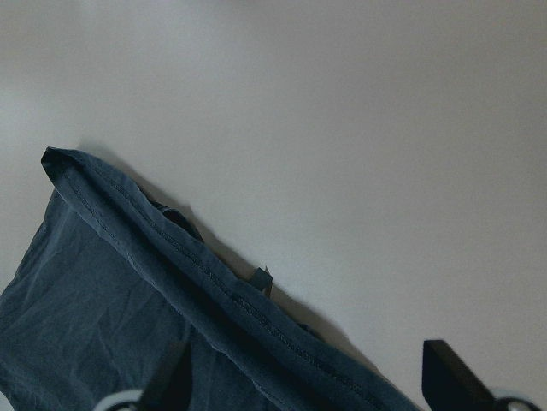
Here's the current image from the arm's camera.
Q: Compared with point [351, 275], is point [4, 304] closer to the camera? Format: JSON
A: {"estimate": false}
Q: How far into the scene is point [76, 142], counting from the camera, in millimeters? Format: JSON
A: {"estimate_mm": 530}
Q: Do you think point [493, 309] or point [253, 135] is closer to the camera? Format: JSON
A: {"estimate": "point [493, 309]"}
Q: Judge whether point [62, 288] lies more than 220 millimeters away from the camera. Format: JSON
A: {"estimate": true}
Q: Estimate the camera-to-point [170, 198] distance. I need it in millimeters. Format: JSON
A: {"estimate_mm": 437}
